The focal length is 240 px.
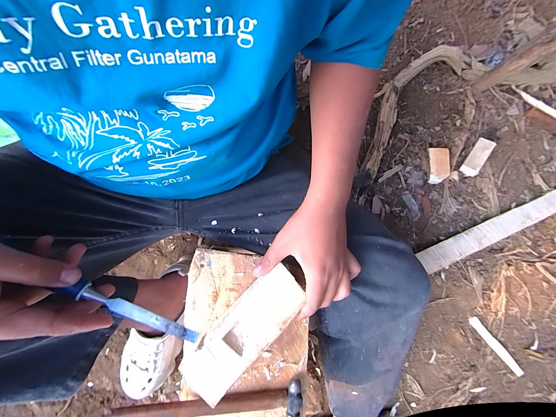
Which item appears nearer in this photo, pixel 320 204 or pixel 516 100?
pixel 320 204

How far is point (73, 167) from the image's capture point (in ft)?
0.743

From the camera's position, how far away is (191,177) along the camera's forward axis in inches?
10.52

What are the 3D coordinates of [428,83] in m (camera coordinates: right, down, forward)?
(0.392, -0.326, 0.617)

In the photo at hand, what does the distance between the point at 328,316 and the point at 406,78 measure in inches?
22.17

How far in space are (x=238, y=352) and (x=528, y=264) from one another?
2.470 ft

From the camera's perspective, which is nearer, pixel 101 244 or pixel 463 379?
pixel 101 244

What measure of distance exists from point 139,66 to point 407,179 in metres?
0.613

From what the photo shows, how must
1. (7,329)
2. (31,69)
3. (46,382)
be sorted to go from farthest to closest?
1. (46,382)
2. (7,329)
3. (31,69)

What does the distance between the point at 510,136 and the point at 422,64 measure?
13.44 inches

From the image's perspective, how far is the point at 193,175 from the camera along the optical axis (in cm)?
26.4

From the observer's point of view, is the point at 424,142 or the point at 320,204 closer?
the point at 320,204

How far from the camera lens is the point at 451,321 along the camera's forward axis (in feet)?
1.896

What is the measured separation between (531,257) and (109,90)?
2.974 feet

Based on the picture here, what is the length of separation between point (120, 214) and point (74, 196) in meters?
0.053

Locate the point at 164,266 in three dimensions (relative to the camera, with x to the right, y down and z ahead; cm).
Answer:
(-26.3, 13.4, 54.8)

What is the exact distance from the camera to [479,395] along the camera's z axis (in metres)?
0.597

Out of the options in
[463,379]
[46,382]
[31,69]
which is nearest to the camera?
[31,69]

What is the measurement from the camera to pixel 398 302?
1.150 feet

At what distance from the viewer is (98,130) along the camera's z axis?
0.707 feet

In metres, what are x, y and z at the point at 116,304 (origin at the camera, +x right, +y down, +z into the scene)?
(-0.163, 0.097, 0.240)

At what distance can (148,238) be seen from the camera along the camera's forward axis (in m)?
0.370

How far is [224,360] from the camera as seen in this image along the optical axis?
0.941ft
